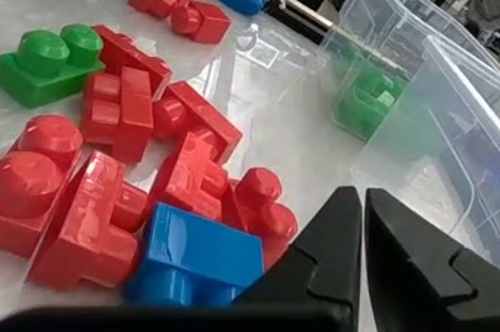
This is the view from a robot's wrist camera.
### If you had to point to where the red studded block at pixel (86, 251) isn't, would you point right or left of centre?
right

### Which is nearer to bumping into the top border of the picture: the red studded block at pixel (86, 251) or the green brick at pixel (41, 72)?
the green brick

